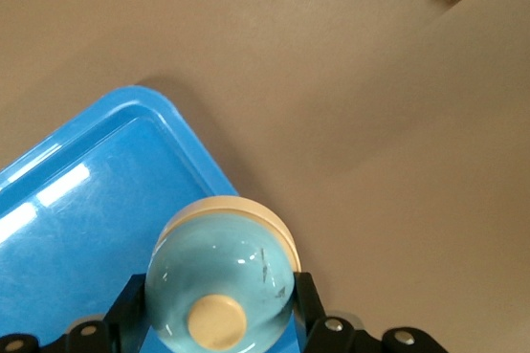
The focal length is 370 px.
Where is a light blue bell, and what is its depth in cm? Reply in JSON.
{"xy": [221, 291], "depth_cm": 12.6}
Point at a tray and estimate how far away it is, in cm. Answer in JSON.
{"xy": [53, 221], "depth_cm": 31.1}
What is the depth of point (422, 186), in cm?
32.7
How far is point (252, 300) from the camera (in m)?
0.128
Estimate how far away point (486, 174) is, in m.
0.328
